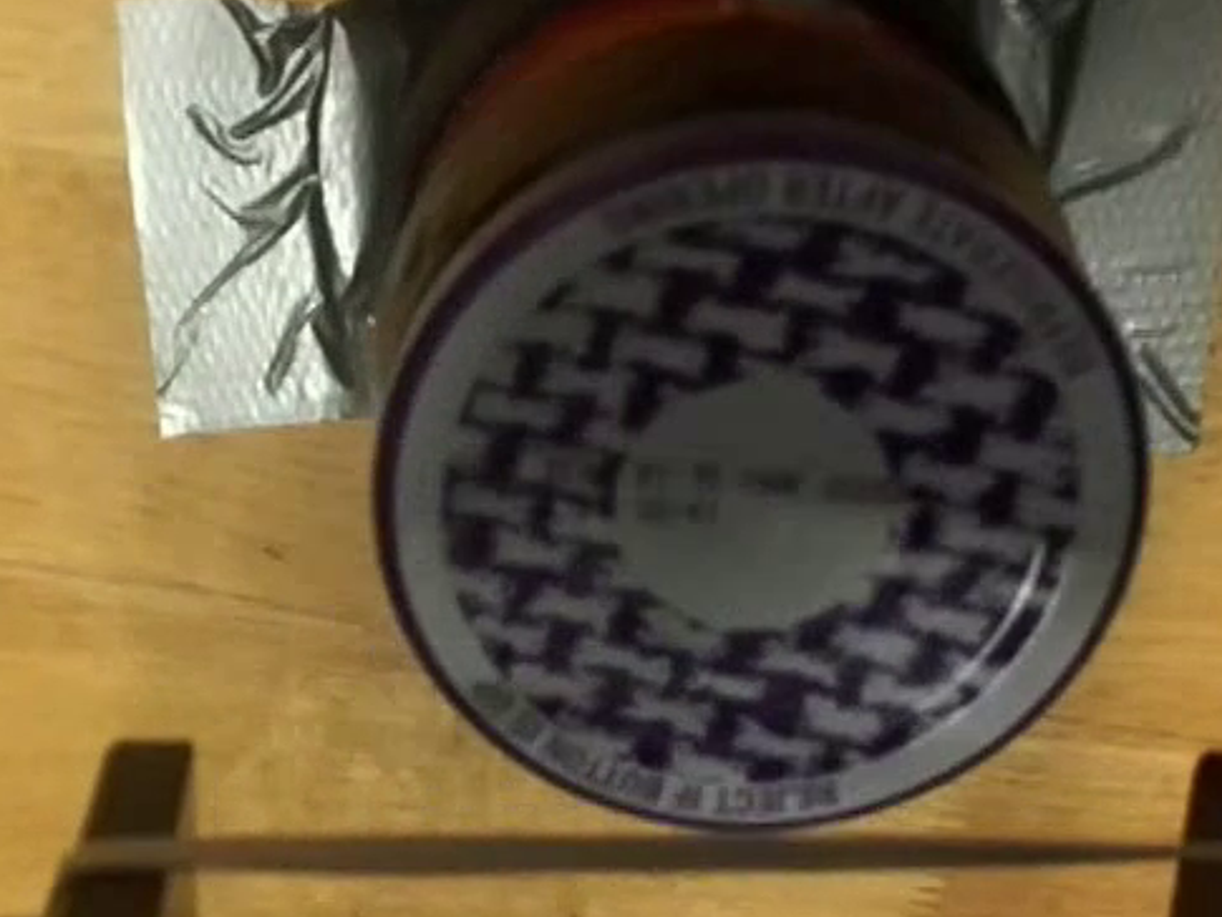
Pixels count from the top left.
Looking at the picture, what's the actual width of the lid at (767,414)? Somewhere near 6.2 centimeters.
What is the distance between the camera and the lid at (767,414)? Estimated at 14.9 centimeters.
